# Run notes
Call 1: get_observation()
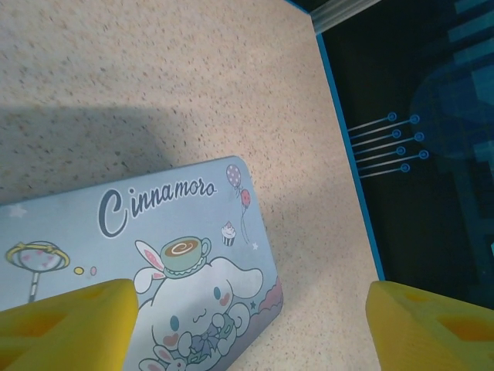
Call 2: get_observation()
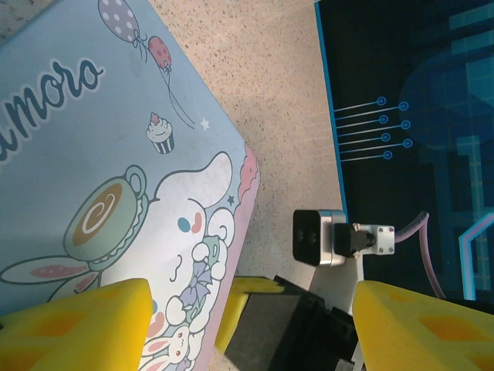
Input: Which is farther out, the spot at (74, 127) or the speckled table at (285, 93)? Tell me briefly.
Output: That's the speckled table at (285, 93).
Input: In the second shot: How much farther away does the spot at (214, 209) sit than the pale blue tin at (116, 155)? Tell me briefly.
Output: Around 44 millimeters, I think.
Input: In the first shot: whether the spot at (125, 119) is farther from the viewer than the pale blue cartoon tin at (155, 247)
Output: yes
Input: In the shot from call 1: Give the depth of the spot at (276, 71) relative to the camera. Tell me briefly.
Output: Roughly 463 millimeters.
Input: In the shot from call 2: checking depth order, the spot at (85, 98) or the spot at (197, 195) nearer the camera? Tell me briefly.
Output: Looks like the spot at (85, 98).
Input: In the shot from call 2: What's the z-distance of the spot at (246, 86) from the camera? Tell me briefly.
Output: 332 millimeters from the camera.
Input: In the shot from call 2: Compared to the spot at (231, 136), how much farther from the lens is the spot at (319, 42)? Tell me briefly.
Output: About 437 millimeters.
